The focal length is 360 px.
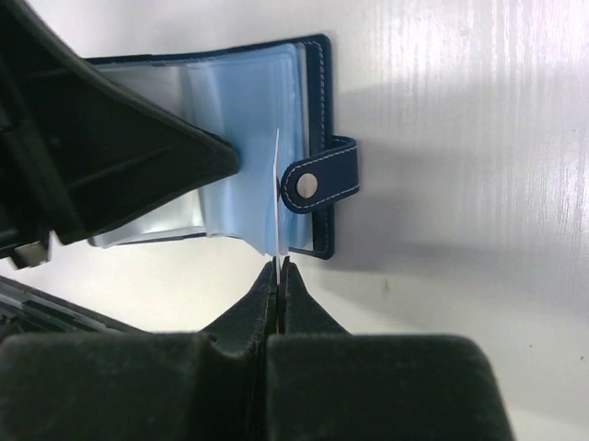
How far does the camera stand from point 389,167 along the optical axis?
15.8cm

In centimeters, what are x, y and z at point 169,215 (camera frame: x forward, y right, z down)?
(21.3, -7.5, -0.4)

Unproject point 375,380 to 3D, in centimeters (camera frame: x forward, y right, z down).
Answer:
(3.1, 0.7, 1.4)

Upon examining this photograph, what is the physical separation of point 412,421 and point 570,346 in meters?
0.154

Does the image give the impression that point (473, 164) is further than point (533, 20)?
Yes

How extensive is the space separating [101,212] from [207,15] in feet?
0.370

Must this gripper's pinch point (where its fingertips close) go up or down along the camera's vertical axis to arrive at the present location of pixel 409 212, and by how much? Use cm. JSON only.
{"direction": "up", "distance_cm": 2.4}

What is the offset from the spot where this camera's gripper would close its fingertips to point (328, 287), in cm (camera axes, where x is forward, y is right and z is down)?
(4.8, 2.3, 1.6)

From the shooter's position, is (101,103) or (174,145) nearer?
(101,103)

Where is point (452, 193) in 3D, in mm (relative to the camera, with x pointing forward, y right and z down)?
(148, 64, -12)

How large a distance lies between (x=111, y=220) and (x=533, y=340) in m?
0.185

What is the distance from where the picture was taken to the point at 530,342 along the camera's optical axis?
15.0cm

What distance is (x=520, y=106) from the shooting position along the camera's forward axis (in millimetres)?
127

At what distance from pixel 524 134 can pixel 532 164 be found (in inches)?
0.45

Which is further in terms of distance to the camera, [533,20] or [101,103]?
[101,103]

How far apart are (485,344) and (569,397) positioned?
36 millimetres

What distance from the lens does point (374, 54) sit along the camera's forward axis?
0.147 metres

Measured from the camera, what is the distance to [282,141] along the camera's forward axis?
0.558ft

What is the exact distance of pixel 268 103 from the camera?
17.0 centimetres

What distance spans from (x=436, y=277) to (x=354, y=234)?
42 mm

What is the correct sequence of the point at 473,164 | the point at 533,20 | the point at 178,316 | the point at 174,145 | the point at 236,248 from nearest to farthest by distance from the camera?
the point at 533,20 < the point at 473,164 < the point at 174,145 < the point at 236,248 < the point at 178,316

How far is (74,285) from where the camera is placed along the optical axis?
1.205ft

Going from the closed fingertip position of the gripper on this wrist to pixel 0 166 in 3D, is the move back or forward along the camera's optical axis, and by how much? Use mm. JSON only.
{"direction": "back", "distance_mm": 24}

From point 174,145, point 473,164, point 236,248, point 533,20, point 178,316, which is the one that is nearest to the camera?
point 533,20

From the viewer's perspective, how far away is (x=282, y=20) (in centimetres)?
16.3

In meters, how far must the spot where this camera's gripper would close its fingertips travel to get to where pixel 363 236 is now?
0.048

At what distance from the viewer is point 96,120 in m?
0.142
